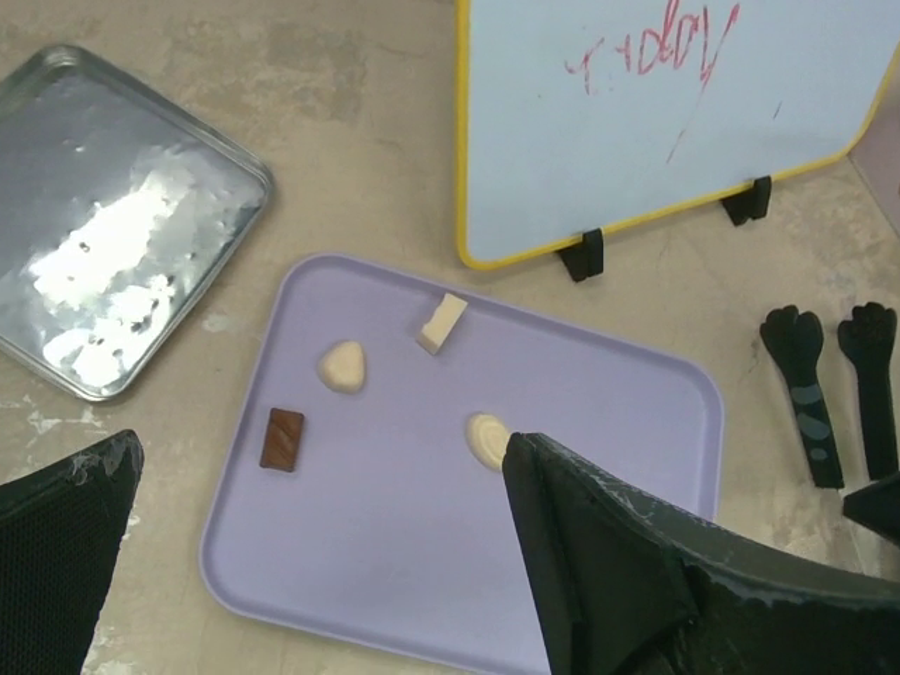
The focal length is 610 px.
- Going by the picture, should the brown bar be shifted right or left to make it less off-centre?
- Right
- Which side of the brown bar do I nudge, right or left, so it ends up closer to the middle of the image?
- Left
